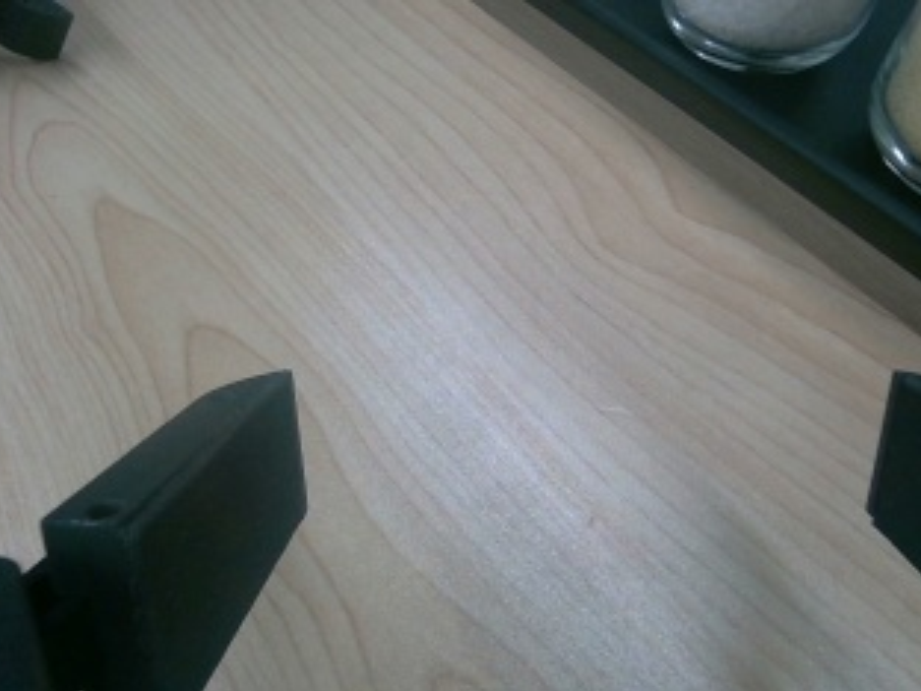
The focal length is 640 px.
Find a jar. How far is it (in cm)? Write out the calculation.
Pixel: (763, 36)
Opposite edges: (677, 36), (854, 36)
Span in pixels = 854 − 677 = 177 px
Real span ≈ 4.3 cm
Distance from the camera = focal length × real span ÷ span in pixels = 640 × 4.3 ÷ 177 = 15.5 cm
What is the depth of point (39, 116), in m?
0.174
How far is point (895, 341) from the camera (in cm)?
13.8
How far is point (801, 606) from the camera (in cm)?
10.9
